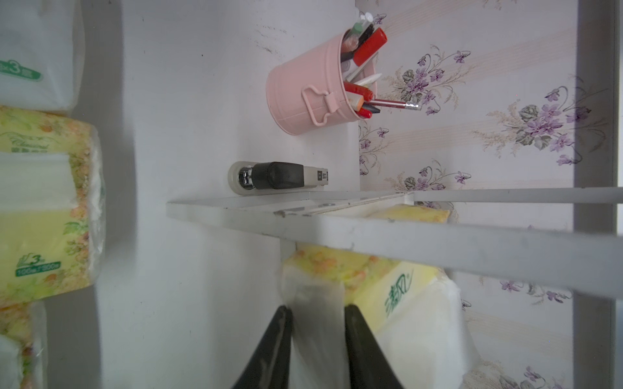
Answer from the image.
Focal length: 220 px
camera depth of the spot at pixel x=518, y=93 ... 36.9 centimetres
depth of the spot at pixel x=540, y=302 ... 37.8 centimetres
depth to the spot at pixel x=533, y=181 ... 37.0 centimetres
greater camera distance (the spot at pixel x=128, y=177, the spot at pixel x=376, y=346) ... The spot at pixel x=128, y=177
lens-to-spot at pixel x=114, y=308 distance ... 17.1 centimetres
the spot at pixel x=415, y=185 depth (from camera) ... 48.4 centimetres
